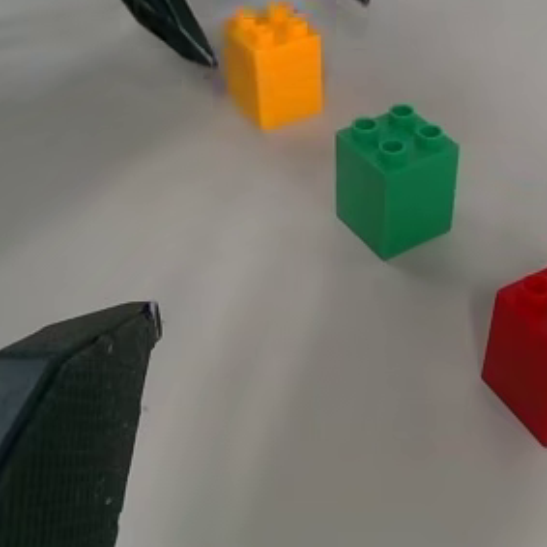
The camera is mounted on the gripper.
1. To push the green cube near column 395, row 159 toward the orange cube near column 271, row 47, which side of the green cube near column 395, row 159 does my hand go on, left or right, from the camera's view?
right
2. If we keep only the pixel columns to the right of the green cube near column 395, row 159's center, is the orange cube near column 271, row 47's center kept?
no
